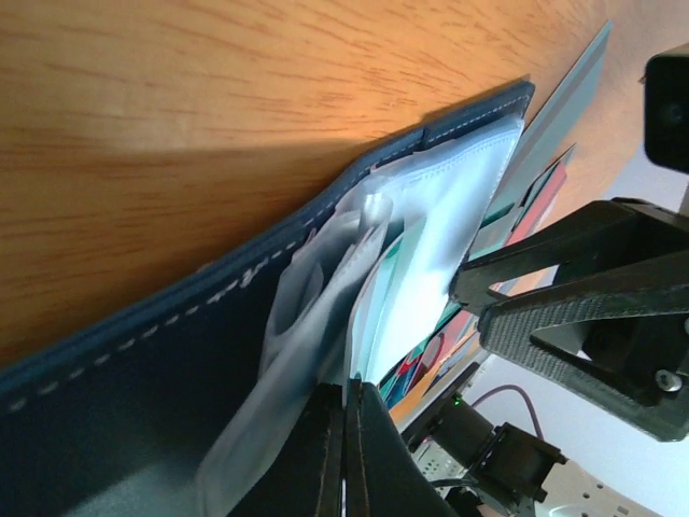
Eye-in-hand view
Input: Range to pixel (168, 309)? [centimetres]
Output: Its depth is about 6.0 centimetres.
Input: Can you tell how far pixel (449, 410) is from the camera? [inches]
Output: Around 19.8 inches.
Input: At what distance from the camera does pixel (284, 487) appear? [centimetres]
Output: Depth: 5.5 centimetres.
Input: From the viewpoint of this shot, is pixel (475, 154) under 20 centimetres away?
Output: yes
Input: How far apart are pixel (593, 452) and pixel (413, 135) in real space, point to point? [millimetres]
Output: ~863 millimetres
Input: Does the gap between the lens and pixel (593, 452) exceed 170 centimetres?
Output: no
